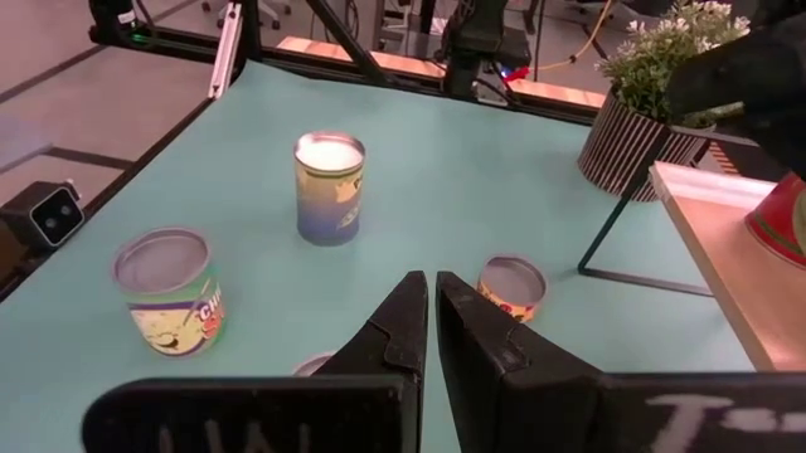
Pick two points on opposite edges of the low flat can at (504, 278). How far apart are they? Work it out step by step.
Physical span ≈ 6.1 cm
Edge pixels: (484, 264), (539, 302)
Span in pixels = √((539 − 484)² + (302 − 264)²) = 67 px
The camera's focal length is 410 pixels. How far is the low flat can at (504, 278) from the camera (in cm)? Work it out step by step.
Distance = focal length × physical span / span in pixels = 410 × 6.1 / 67 = 37.3 cm
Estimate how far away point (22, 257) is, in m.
0.363
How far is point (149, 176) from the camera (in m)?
0.465
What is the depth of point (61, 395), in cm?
28.8
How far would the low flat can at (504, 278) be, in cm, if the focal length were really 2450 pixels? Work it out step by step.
Distance = focal length × physical span / span in pixels = 2450 × 6.1 / 67 = 223.1 cm
